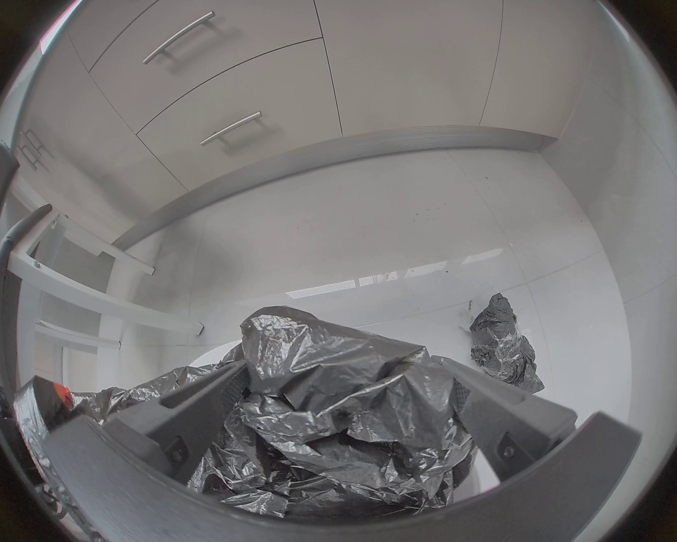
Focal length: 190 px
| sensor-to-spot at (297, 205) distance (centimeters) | 46.7 |
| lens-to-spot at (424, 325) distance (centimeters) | 31.0 |
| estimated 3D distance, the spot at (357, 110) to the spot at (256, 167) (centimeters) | 31.8 |
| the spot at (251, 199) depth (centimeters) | 51.3 |
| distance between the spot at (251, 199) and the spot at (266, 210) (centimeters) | 8.8 |
